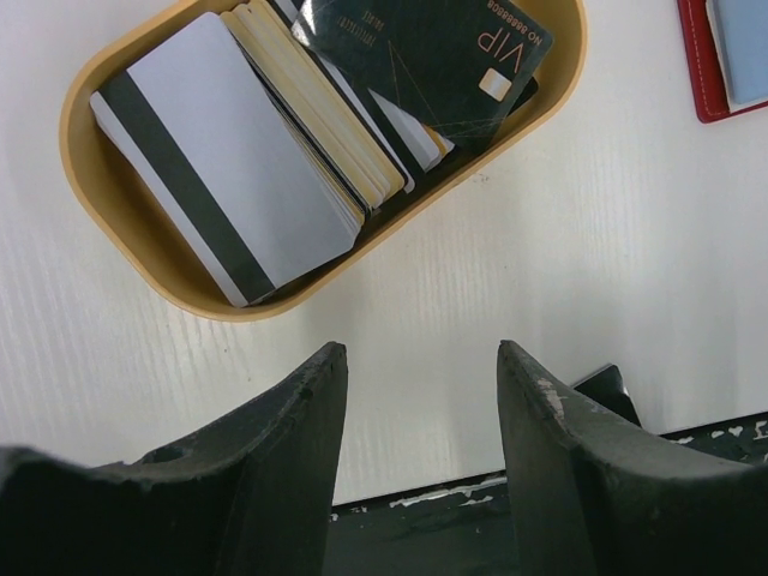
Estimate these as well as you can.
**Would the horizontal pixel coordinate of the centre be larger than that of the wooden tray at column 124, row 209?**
yes

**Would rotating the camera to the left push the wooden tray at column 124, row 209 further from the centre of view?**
no

